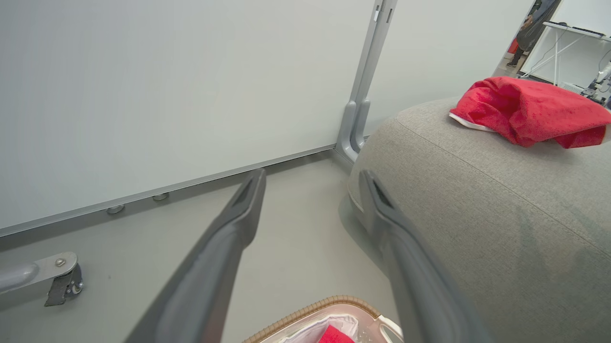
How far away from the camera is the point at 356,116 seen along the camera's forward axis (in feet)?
2.590

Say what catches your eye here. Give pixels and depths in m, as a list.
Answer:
- grey upright post (365, 90): 0.739 m

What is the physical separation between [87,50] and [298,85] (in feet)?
1.316

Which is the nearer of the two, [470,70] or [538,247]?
[538,247]

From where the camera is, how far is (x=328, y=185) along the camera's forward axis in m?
0.754

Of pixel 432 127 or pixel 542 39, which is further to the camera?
pixel 542 39

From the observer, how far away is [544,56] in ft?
9.090

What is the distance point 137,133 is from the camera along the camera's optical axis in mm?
439

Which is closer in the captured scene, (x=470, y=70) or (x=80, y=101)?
(x=80, y=101)

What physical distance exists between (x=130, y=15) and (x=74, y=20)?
0.237ft

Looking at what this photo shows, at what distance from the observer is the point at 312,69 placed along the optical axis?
0.581m

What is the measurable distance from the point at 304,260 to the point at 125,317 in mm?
352

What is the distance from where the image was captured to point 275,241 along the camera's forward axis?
0.563 meters

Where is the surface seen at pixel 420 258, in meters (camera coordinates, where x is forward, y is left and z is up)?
(0.064, -0.032, -0.027)

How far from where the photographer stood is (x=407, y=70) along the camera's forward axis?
2.602 ft

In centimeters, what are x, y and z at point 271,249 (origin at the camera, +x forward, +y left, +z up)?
(54.5, 8.1, -20.3)

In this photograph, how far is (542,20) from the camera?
267.4 centimetres

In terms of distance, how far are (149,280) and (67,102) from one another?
35.1 centimetres
